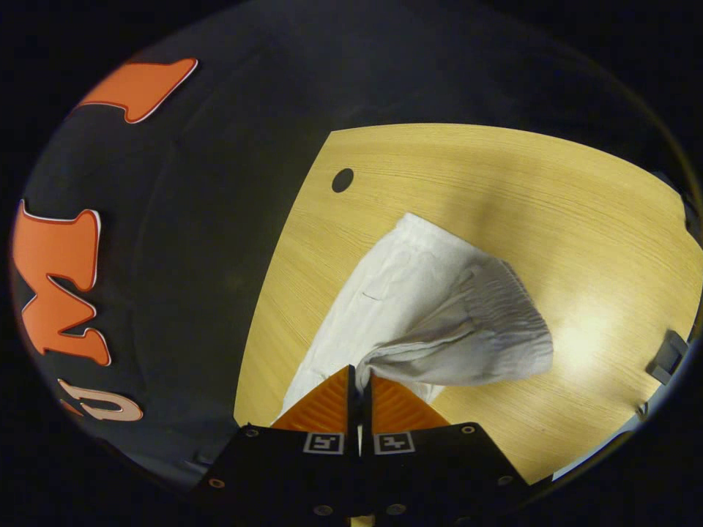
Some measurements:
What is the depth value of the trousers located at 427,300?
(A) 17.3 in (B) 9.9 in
B

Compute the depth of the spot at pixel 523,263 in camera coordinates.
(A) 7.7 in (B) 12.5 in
A

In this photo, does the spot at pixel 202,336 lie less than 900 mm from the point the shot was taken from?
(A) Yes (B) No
A

